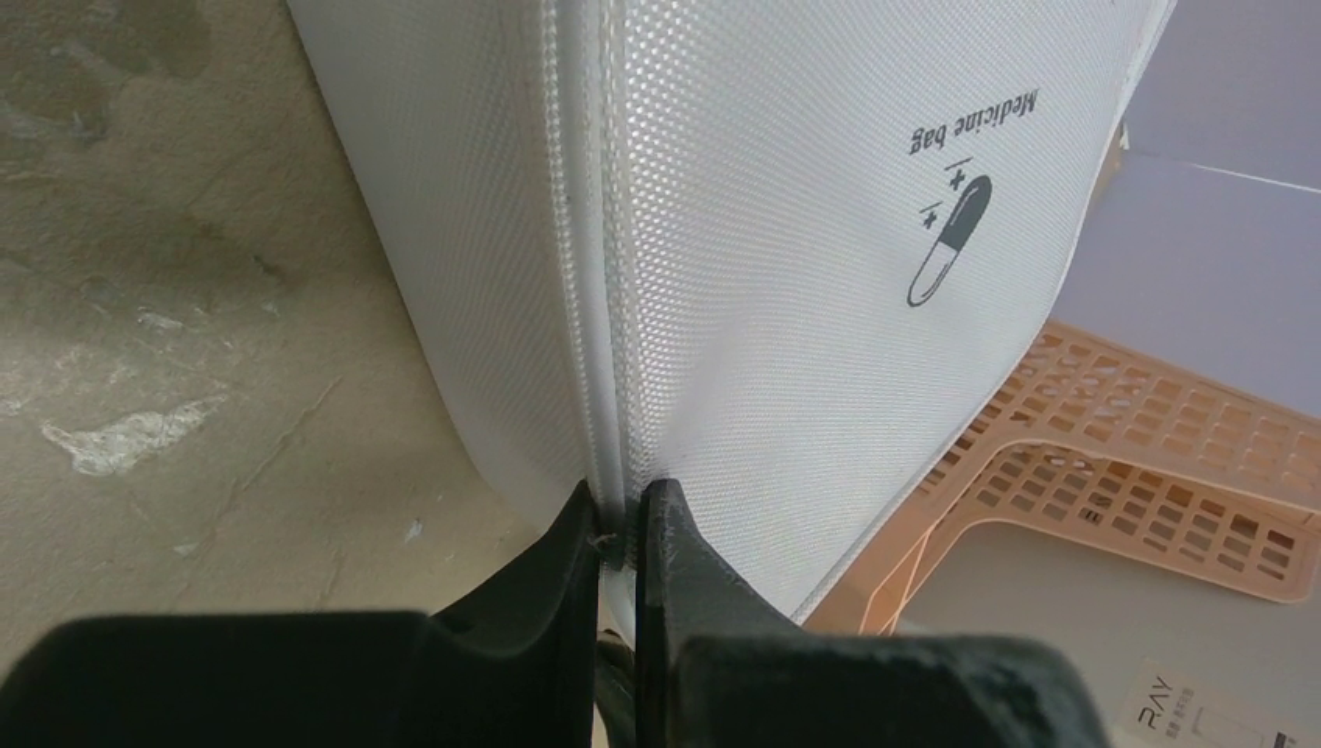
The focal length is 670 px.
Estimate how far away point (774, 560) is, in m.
0.188
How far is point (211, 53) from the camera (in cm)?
12.2
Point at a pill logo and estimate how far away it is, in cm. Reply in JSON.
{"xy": [965, 217], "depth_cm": 18.2}
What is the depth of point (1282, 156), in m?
0.648
